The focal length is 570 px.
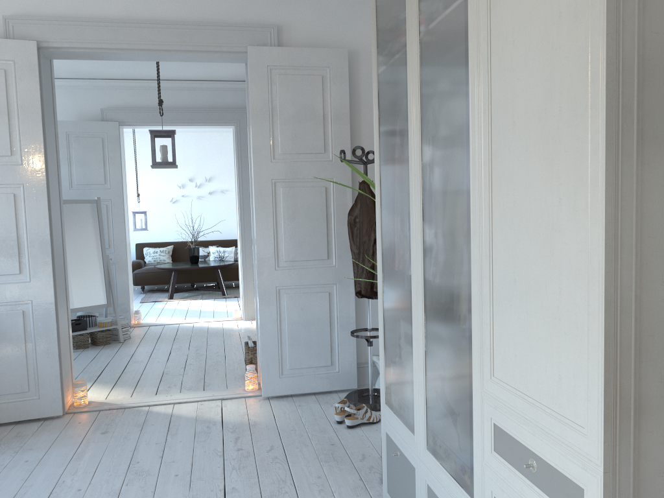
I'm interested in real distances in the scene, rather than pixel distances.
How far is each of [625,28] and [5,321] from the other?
365cm

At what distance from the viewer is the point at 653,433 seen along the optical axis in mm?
1038

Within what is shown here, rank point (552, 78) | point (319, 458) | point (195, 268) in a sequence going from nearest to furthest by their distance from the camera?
point (552, 78) < point (319, 458) < point (195, 268)

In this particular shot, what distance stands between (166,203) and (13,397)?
7.26 m

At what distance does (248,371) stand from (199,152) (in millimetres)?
7284

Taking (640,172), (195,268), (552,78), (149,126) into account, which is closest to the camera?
(640,172)

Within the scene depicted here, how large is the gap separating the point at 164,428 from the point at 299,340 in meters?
1.03

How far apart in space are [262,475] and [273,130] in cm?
216

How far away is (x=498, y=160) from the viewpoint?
1346 mm

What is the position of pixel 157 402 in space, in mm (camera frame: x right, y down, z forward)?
(-1181, 969, 3900)

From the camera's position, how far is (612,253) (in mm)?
990

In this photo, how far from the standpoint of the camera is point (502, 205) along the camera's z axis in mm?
1338

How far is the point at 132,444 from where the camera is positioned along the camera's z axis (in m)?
3.21

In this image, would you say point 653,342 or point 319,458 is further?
point 319,458

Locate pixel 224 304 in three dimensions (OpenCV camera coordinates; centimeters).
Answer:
(-154, 64, 826)

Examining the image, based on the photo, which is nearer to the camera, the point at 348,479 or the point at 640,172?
the point at 640,172

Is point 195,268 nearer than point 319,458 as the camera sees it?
No

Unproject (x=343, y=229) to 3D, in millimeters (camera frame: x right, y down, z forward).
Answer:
(78, -208, 3933)

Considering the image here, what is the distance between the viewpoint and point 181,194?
34.6 ft

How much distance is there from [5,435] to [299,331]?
6.14ft

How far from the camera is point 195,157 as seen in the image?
34.6 feet

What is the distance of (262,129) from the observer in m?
3.78

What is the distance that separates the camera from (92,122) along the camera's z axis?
20.8ft
